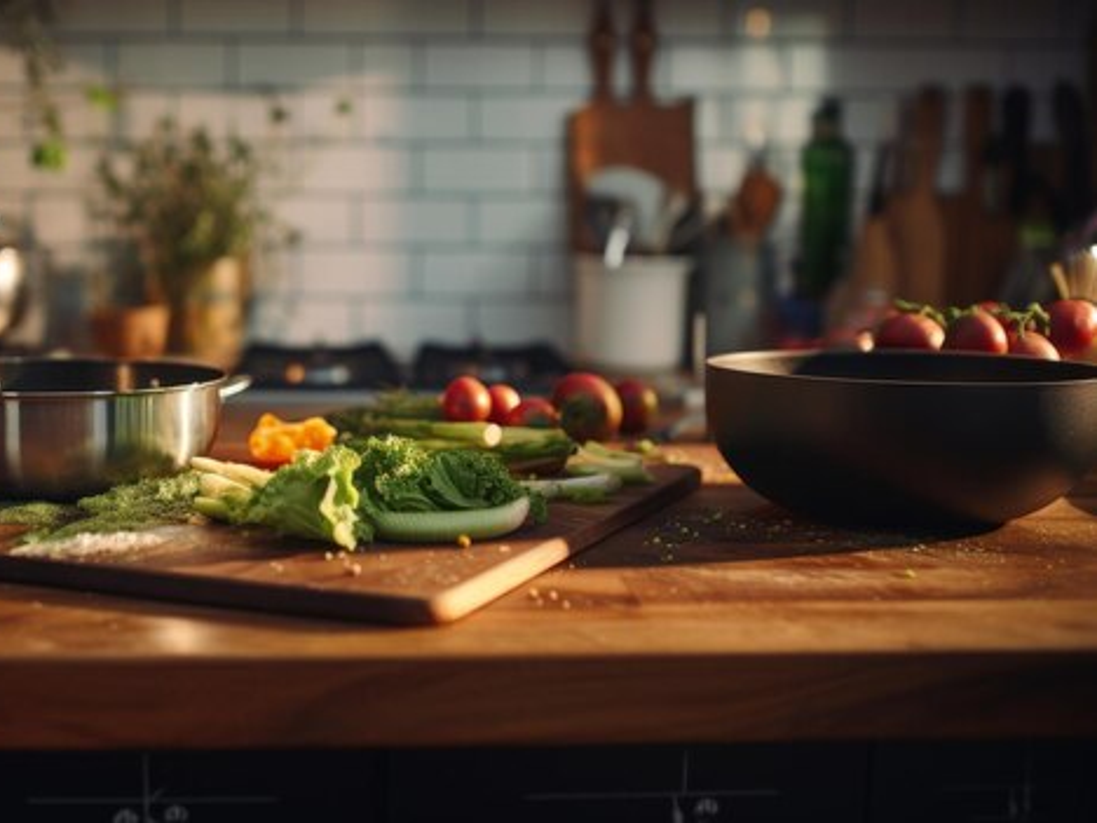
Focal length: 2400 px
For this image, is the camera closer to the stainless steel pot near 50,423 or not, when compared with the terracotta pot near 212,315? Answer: yes
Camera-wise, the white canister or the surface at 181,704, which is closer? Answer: surface at 181,704
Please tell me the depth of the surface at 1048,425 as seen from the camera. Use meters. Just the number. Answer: 1.65
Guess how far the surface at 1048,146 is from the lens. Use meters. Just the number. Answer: 3.34
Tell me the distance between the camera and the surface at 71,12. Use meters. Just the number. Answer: 3.30
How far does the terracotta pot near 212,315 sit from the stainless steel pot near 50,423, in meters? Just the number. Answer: 1.48
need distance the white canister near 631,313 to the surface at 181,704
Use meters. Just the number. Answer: 1.79
